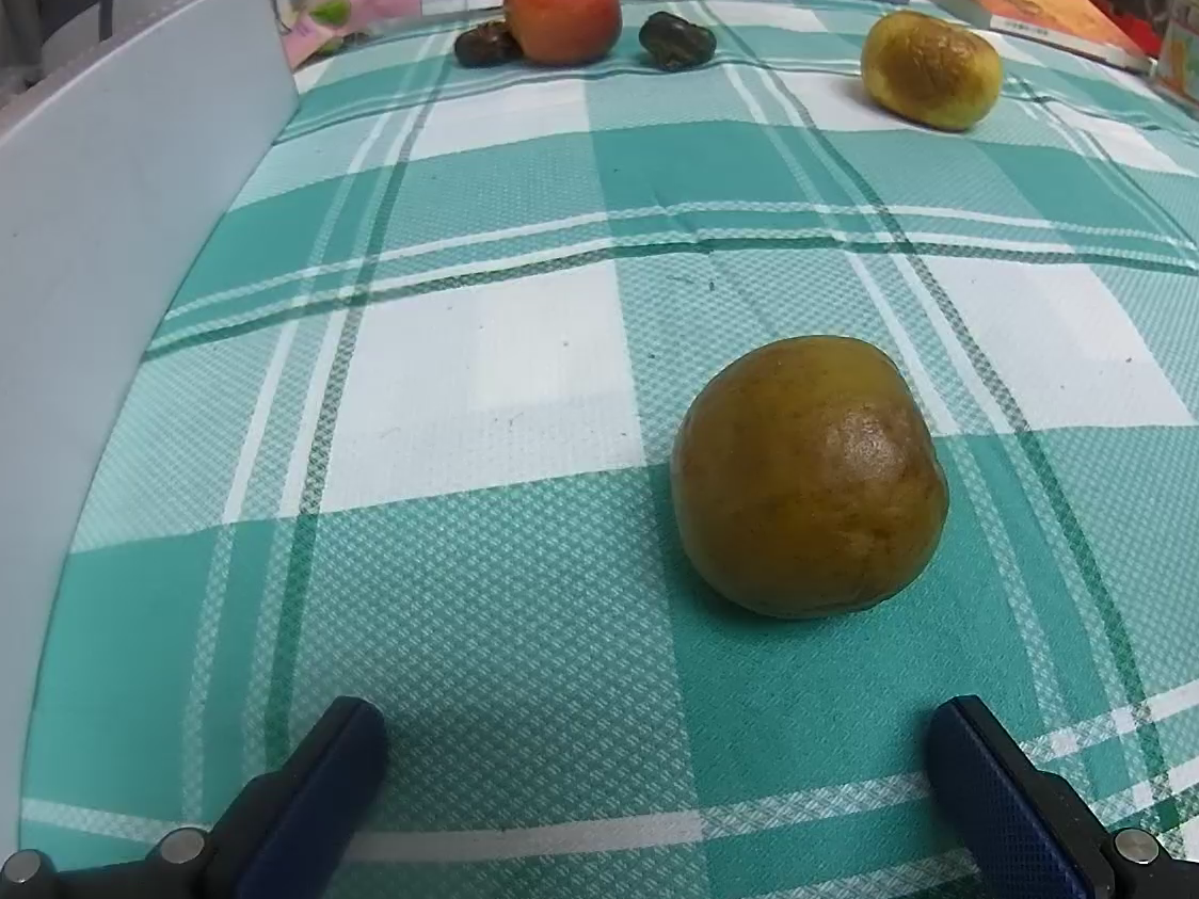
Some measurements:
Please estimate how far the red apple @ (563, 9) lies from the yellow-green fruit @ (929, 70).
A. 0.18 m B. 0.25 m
A
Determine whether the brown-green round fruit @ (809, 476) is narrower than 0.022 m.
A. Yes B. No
B
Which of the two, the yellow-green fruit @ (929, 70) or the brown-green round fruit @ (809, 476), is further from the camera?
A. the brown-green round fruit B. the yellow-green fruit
B
